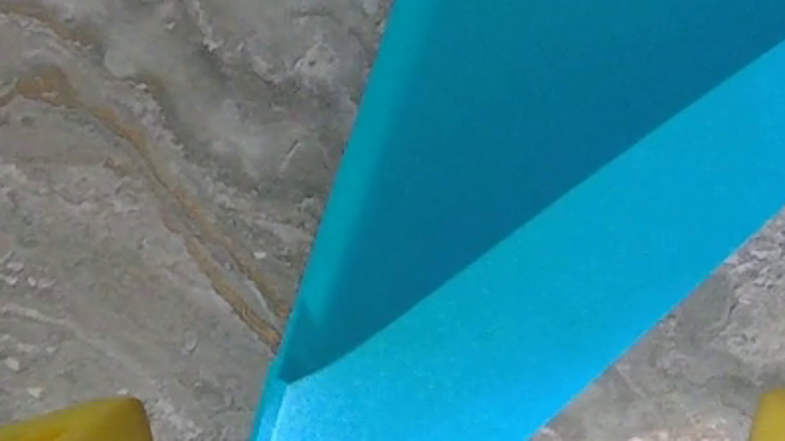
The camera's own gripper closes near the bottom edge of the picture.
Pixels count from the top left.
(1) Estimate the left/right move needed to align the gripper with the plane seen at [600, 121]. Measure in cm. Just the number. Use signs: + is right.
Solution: 2.6
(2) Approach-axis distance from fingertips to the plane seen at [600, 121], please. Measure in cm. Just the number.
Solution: 5.2
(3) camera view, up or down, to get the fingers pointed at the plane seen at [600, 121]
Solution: up
